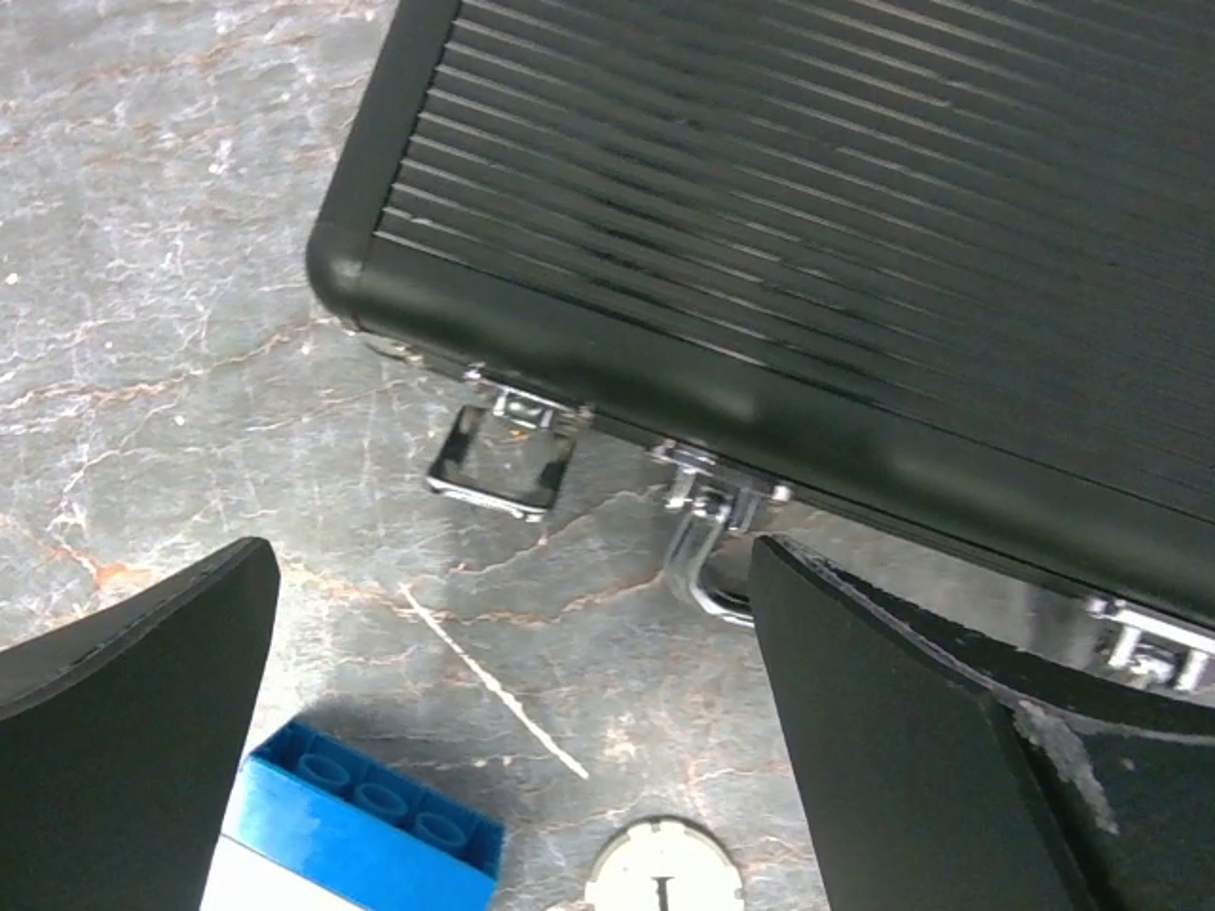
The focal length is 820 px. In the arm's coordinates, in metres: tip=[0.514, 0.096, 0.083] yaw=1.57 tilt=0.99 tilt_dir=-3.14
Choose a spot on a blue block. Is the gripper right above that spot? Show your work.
Blue block: pixel (331, 815)
Spot straight below the gripper: (520, 550)
Gap right in the picture ≈ -0.042 m
Gap up in the picture ≈ -0.059 m
Picture right, in the arm's axes = (cos(yaw), sin(yaw)) = (cos(1.57), sin(1.57)) = (0.001, 1.000)
Picture up, in the arm's axes = (-sin(yaw), cos(yaw)) = (-1.000, 0.001)
Move = gap right × picture right + gap up × picture up = -0.042 × (0.001, 1.000) + (-0.059) × (-1.000, 0.001) = (0.059, -0.042) m
Target = tip + move = (0.514, 0.096) + (0.059, -0.042) = (0.573, 0.054) m
Distance to move = √(0.059² + (-0.042)²) = 0.072 m
Lined up (within 0.02 m)? 0.072 ≥ 0.02, so no
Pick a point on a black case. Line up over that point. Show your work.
Black case: pixel (895, 241)
Spot straight below the gripper: (520, 550)
Gap right in the picture ≈ 0.073 m
Gap up in the picture ≈ 0.058 m
Picture right, in the arm's axes = (cos(yaw), sin(yaw)) = (cos(1.57), sin(1.57)) = (0.001, 1.000)
Picture up, in the arm's axes = (-sin(yaw), cos(yaw)) = (-1.000, 0.001)
Move = gap right × picture right + gap up × picture up = 0.073 × (0.001, 1.000) + 0.058 × (-1.000, 0.001) = (-0.058, 0.073) m
Target = tip + move = (0.514, 0.096) + (-0.058, 0.073) = (0.456, 0.169) m
Distance to move = √((-0.058)² + 0.073²) = 0.093 m
Lined up before moving (within 0.02 m)? 0.093 ≥ 0.02, so no
